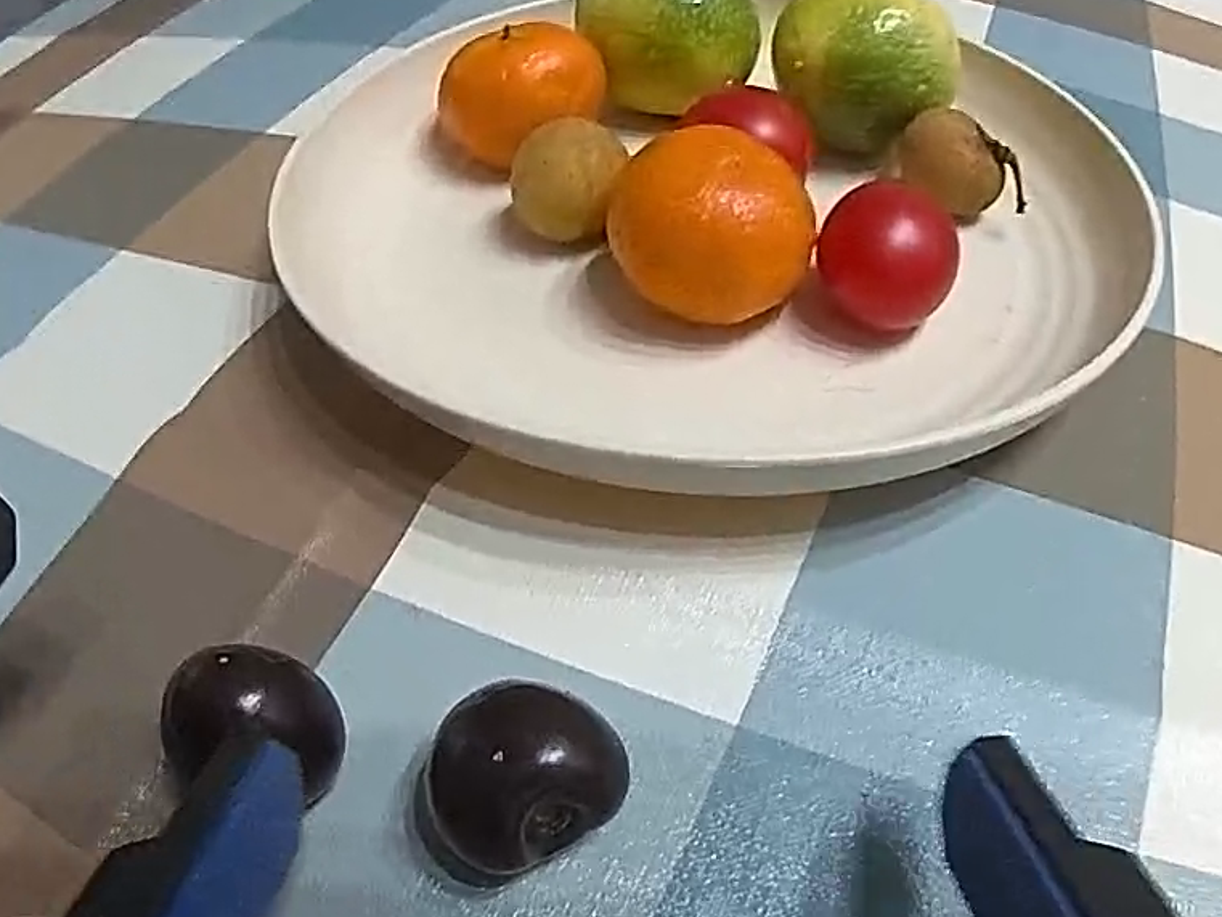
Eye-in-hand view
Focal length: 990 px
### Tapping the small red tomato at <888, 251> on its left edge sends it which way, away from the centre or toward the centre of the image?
away from the centre

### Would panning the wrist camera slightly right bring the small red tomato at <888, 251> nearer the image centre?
yes

